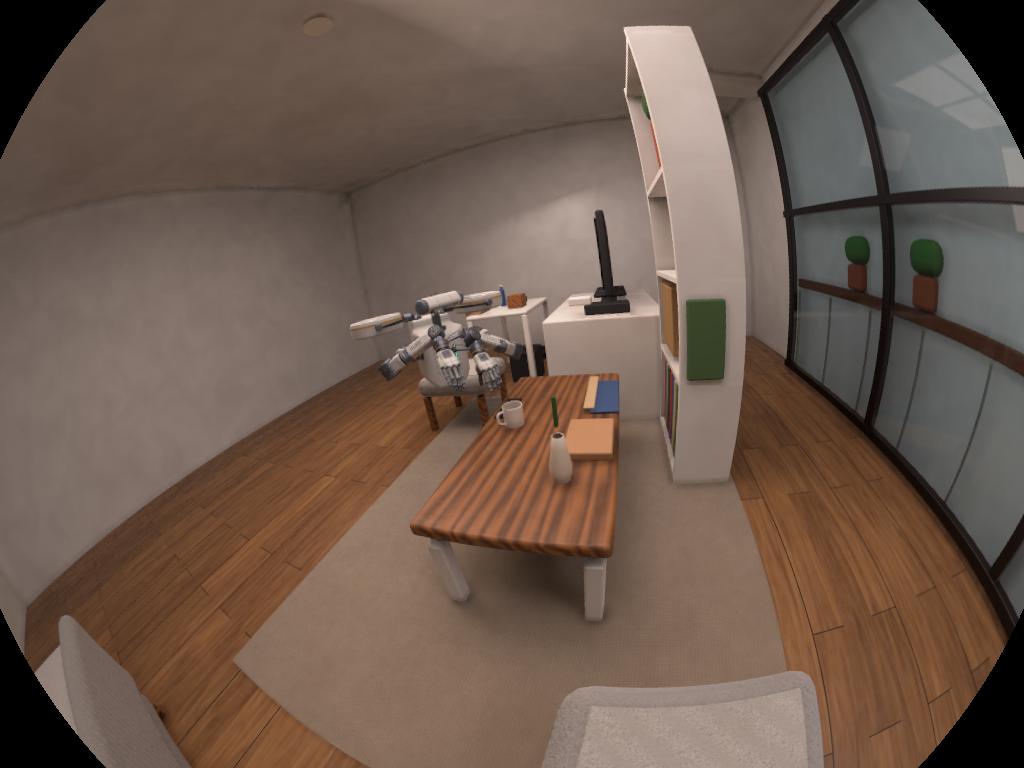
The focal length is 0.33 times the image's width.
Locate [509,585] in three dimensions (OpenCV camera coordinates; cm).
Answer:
(-0.9, 76.1, 111.8)

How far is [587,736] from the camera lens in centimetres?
32.2

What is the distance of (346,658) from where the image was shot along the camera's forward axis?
80.5 cm

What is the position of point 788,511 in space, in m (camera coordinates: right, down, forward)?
(1.250, 0.576, 1.084)

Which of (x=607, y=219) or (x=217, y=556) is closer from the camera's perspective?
(x=217, y=556)

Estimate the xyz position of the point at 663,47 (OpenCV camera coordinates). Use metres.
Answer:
(0.620, -1.376, 0.777)

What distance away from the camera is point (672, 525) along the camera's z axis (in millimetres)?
1240

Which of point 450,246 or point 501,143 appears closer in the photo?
point 501,143

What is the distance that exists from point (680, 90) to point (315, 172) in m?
4.235

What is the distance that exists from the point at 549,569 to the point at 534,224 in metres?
3.918

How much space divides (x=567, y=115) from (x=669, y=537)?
13.895 feet

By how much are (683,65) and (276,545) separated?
2997 millimetres

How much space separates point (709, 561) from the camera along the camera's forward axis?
3.303 feet

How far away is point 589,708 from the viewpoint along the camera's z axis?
1.239 ft

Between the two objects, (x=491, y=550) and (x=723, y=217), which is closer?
(x=723, y=217)

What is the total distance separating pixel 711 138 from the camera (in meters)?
0.900

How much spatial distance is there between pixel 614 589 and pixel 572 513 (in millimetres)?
443

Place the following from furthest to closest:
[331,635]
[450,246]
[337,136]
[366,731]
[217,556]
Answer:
1. [450,246]
2. [337,136]
3. [217,556]
4. [331,635]
5. [366,731]

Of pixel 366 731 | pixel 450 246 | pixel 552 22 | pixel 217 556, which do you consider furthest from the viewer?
pixel 450 246

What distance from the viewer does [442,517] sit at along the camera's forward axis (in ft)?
3.104

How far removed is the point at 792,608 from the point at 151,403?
4.579 m

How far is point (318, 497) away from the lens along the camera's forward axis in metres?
1.814

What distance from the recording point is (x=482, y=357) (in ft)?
4.531
